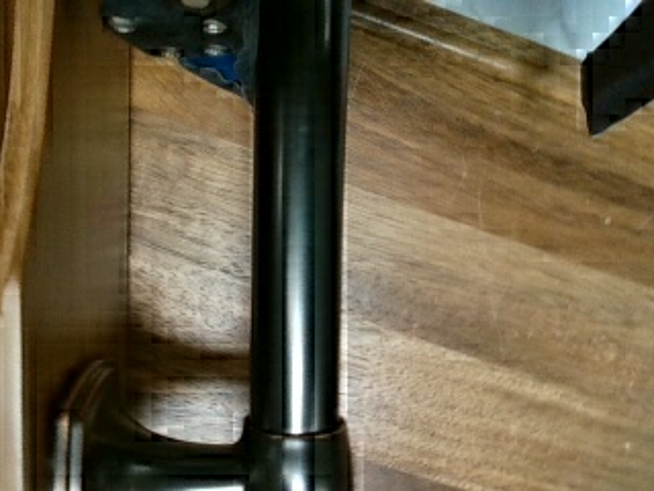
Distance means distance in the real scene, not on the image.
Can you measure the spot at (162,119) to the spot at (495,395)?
146 mm
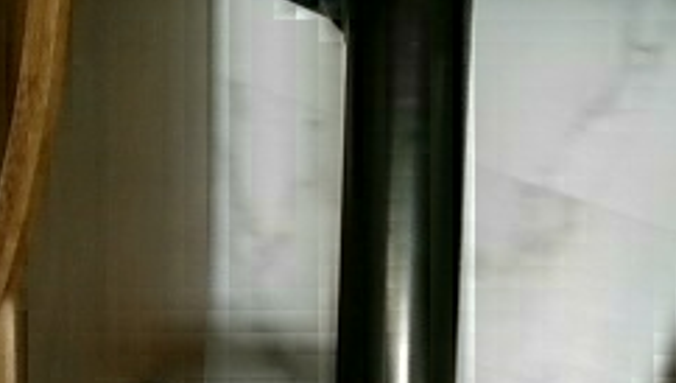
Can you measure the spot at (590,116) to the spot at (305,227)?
80 mm
